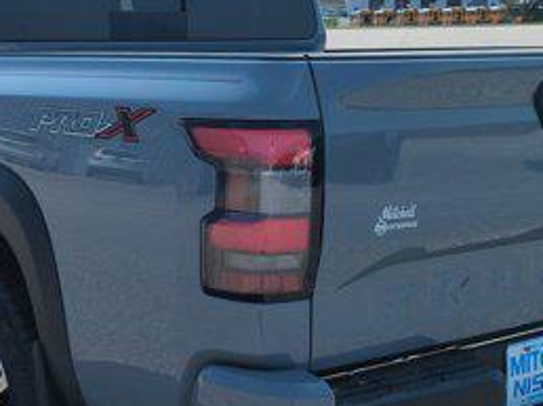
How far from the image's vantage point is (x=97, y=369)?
2600mm

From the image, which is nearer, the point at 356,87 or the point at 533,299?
the point at 356,87

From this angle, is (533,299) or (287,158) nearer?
(287,158)

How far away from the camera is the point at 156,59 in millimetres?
2535

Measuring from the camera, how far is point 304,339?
90.0 inches

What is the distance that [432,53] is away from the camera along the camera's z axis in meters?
2.56

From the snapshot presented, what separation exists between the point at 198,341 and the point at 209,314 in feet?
0.24

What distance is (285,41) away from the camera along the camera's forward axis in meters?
4.54

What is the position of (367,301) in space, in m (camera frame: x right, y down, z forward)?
(0.21, 0.22, 2.37)

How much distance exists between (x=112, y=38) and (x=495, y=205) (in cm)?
188

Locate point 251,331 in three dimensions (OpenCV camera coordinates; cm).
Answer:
(-4, 27, 226)

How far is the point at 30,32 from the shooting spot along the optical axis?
3.73 m

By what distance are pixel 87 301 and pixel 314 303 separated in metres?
0.62

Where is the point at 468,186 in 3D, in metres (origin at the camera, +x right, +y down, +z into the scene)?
(0.45, -0.04, 2.51)

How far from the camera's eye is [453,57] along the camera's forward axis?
8.21ft

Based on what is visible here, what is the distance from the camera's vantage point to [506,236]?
262 centimetres

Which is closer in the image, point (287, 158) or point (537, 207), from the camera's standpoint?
point (287, 158)

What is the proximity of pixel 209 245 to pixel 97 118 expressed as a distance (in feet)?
1.56

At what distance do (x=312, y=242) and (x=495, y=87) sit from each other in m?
0.63

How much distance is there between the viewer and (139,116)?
7.97ft

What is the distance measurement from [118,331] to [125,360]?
0.23 ft
